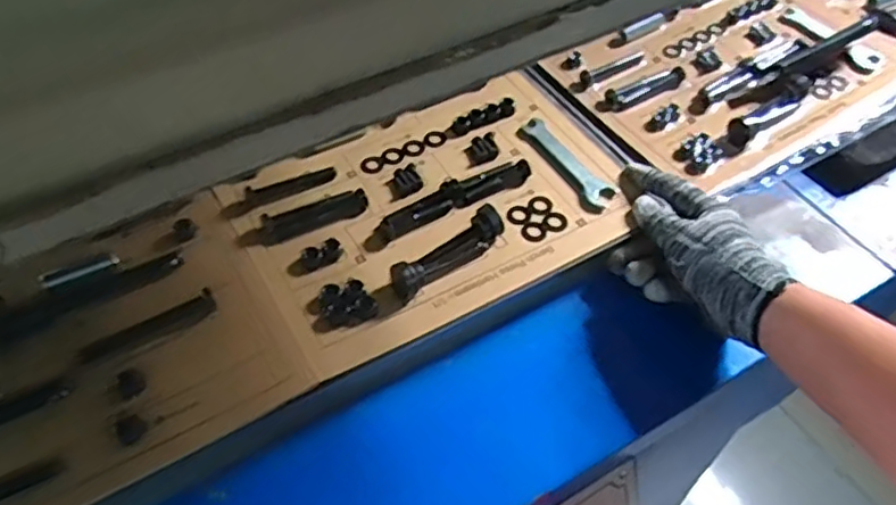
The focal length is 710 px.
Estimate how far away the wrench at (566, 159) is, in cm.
62.1
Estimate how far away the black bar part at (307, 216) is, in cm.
57.4
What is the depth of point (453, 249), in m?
0.531
